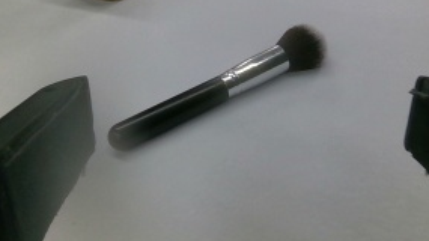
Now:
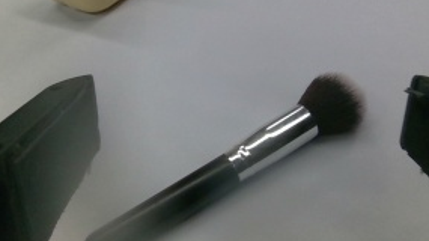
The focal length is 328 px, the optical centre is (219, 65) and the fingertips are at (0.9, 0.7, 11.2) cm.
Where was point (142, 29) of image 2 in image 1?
[150, 9]
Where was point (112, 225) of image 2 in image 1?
[130, 120]
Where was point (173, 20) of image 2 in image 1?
[177, 3]
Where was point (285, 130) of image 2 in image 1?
[264, 61]
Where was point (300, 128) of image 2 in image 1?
[276, 61]
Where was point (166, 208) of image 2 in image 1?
[172, 110]
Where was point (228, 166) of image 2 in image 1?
[221, 84]
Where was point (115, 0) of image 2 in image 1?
out of view
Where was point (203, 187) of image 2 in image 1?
[202, 97]
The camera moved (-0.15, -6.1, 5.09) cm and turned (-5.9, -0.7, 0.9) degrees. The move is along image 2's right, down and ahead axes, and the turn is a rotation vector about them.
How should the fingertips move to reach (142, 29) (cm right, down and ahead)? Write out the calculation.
In image 1: (150, 9)
Lens distortion: small
With the camera's turn undone = (150, 9) rotated by (5.9, 0.7, -0.9) degrees = (151, -25)
Shift in y = -25 - 29 = -54 px
Pixels from centre = -25 - 65 = -90 px
Depth = (focal length * move down - pixels from centre * move ahead) / shift = (328 * (-6.1) - (-90) * 5.09) / (-54) = (-2000.8 - (-458.1)) / (-54) = -1542.7 / (-54) = 28.6 cm
Right of the camera = (x - centre x) * depth / focal length = (142 - 219) * 28.6 / 328 = -6.7 cm
Down from the camera = (y - centre y) * depth / focal length = (29 - 65) * 28.6 / 328 = -3.1 cm
Offset = (right, down, depth) - fingertips = (-6.7, -3.1, 28.6) - (0.9, 0.7, 11.2) = (-7.6, -3.8, 17.4) cm
Would closing now pinch that exact spot? no
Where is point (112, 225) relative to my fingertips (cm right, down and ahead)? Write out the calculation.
In image 1: (130, 120)
Lens distortion: small
With the camera's turn undone = (130, 120) rotated by (5.9, 0.7, -0.9) degrees = (136, 87)
Shift in y = 87 - 225 = -138 px
Pixels from centre = 87 - 65 = 22 px
Depth = (focal length * move down - pixels from centre * move ahead) / shift = (328 * (-6.1) - 22 * 5.09) / (-138) = (-2000.8 - 111.98) / (-138) = -2112.78 / (-138) = 15.3 cm
Right of the camera = (x - centre x) * depth / focal length = (112 - 219) * 15.3 / 328 = -5.0 cm
Down from the camera = (y - centre y) * depth / focal length = (225 - 65) * 15.3 / 328 = 7.5 cm
Offset = (right, down, depth) - fingertips = (-5.0, 7.5, 15.3) - (0.9, 0.7, 11.2) = (-5.9, 6.8, 4.1) cm
Would closing now pinch that exact spot? no
